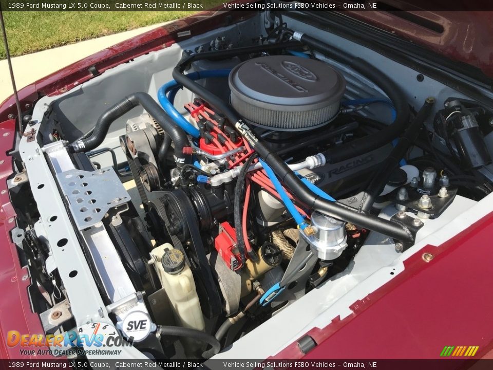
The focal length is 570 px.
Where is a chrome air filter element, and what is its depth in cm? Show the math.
Pixel: (286, 92)
Endpoints: (230, 87), (342, 95)
Size in pixels = √((342 - 230)² + (95 - 87)²) = 112 px
True size ≈ 30.2 cm
Depth = focal length · true size / size in pixels = 570 · 30.2 / 112 = 153.7 cm
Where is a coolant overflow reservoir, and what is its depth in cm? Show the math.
Pixel: (179, 287)
Endpoints: (163, 244), (201, 345)
Size in pixels = √((201 - 163)² + (345 - 244)²) = 108 px
True size ≈ 26.3 cm
Depth = focal length · true size / size in pixels = 570 · 26.3 / 108 = 138.8 cm
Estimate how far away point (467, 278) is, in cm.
126.6
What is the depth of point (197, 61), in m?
1.912
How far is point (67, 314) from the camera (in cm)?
124.9
